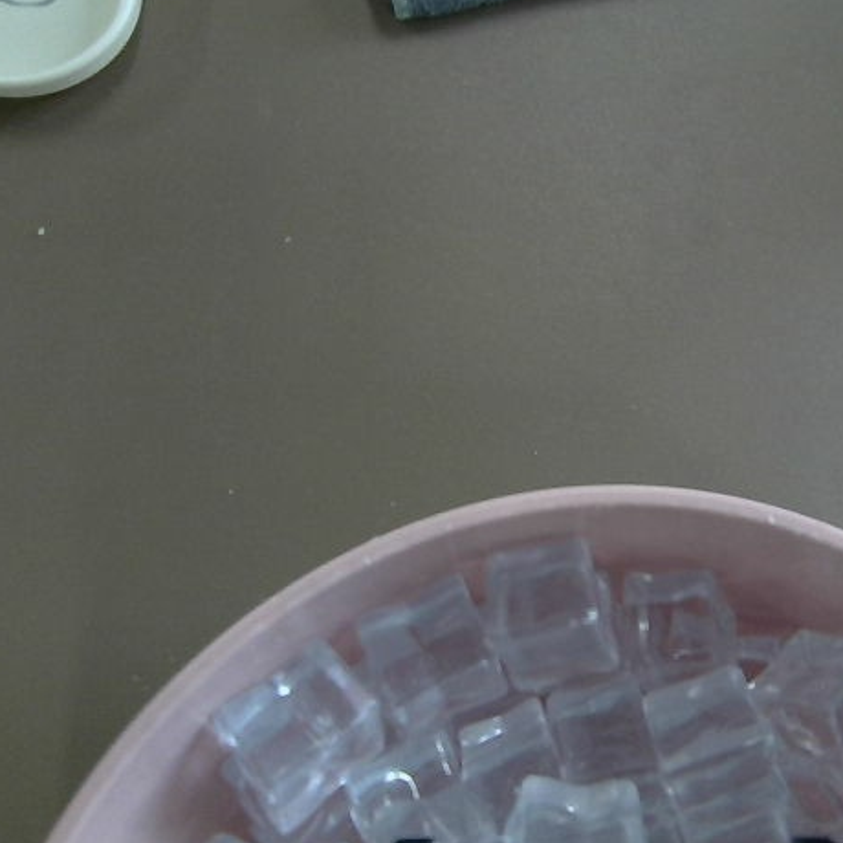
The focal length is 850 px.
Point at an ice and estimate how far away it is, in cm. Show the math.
Location: (547, 613)
Edges: (486, 628), (611, 606)
Span in pixels = √((611 - 486)² + (628 - 606)²) = 127 px
True span ≈ 2.5 cm
Distance from the camera = focal length · true span / span in pixels = 850 · 2.5 / 127 = 16.7 cm
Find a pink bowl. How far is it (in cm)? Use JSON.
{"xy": [790, 570], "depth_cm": 16.2}
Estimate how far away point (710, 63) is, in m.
0.279
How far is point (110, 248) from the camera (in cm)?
25.0
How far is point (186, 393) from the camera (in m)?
0.242
